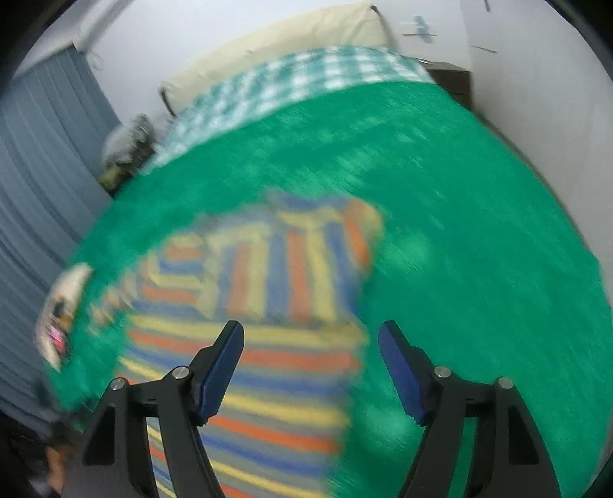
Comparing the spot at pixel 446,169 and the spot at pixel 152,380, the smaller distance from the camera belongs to the spot at pixel 152,380.
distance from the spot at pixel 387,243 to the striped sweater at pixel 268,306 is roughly 150 millimetres
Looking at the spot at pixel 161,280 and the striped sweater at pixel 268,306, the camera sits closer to the striped sweater at pixel 268,306.
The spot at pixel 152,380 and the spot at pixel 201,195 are 413 millimetres apart.
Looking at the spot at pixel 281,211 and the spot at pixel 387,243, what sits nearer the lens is the spot at pixel 387,243.
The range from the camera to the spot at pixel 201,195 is 499 millimetres.
